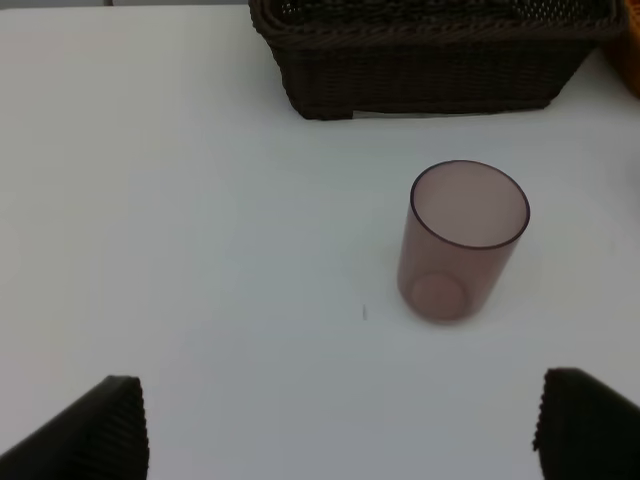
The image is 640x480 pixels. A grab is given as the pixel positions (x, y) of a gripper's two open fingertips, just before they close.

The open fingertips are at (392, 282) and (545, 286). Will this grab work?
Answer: No

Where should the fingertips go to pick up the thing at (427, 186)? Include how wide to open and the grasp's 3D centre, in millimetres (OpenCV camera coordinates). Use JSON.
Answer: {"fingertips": [[388, 209], [533, 256]], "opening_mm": 90, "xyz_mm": [81, -7, 369]}

